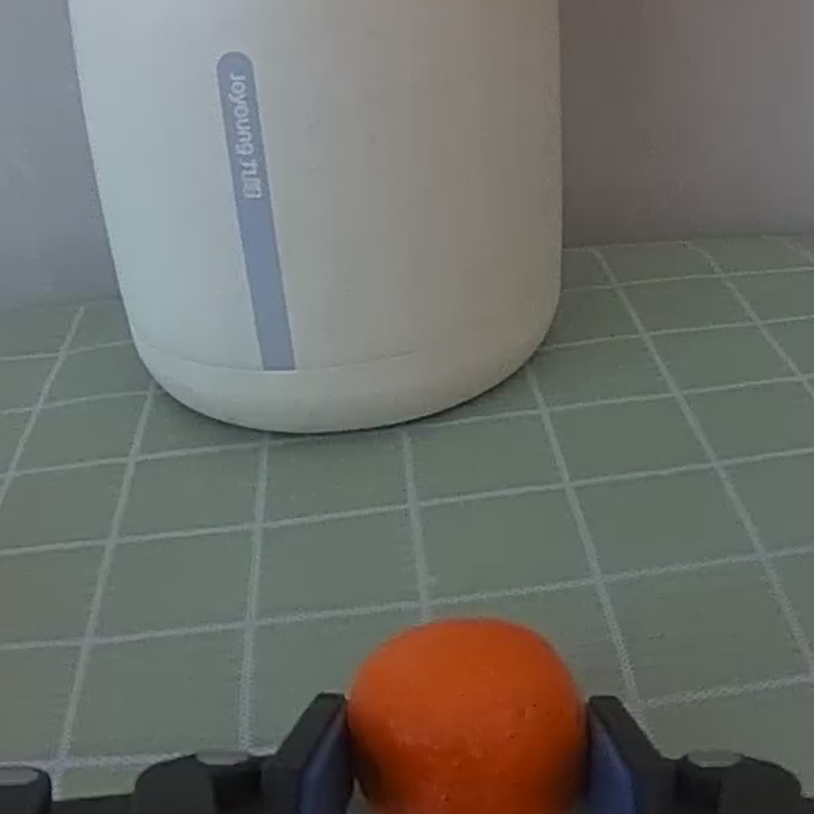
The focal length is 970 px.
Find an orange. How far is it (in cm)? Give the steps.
Position in the image: (464, 717)
Edges: (359, 770), (583, 719)
Size in pixels = √((583 − 359)² + (770 − 719)²) = 230 px
Physical size ≈ 3.0 cm
Depth = focal length × physical size / size in pixels = 970 × 3.0 / 230 = 12.7 cm
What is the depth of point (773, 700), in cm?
17.6
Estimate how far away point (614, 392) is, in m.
0.261
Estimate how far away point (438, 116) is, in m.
0.211
